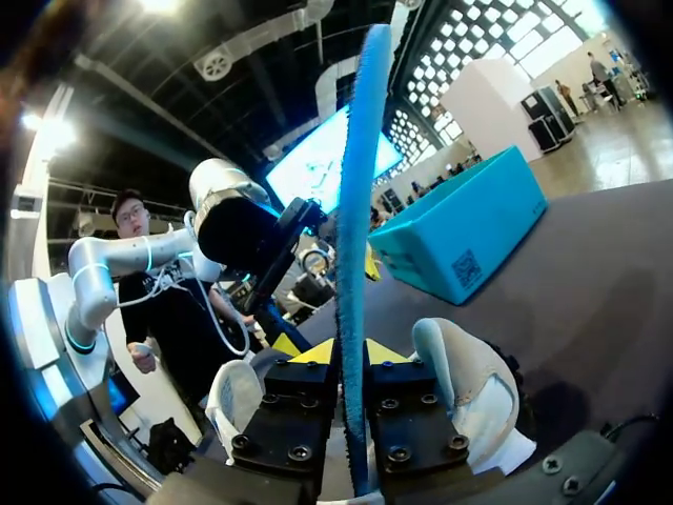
**Question:** Estimate the distance from the camera to the insole at pixel column 359, row 210.
(A) 0.08 m (B) 0.06 m
**Answer:** B

**Question:** For the log: distance between the spot at pixel column 222, row 91 and the spot at pixel column 474, row 105?
(A) 3.21 m (B) 6.29 m
**Answer:** B

**Question:** Which is more close to camera, the spot at pixel column 474, row 276 or the spot at pixel column 470, row 145?
(A) the spot at pixel column 474, row 276 (B) the spot at pixel column 470, row 145
**Answer:** A

**Question:** Between the spot at pixel column 474, row 105 and the shoe at pixel column 464, row 379, which is nearer the lens?
(A) the shoe at pixel column 464, row 379 (B) the spot at pixel column 474, row 105
**Answer:** A

